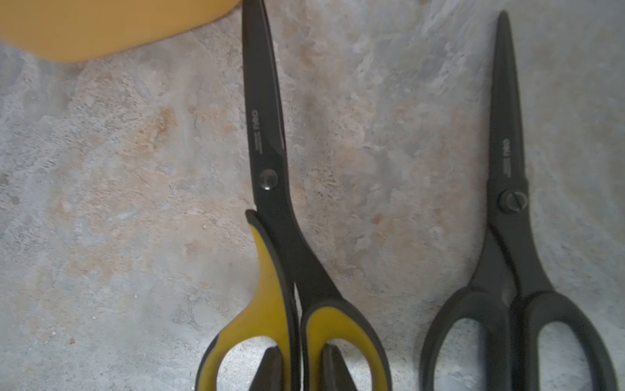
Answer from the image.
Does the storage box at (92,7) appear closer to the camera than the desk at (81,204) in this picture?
yep
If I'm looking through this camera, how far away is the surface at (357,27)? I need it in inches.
5.0 inches
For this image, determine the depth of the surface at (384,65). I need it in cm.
12.5 centimetres
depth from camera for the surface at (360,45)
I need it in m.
0.127 metres
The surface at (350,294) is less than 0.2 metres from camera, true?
yep
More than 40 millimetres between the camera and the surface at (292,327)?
yep
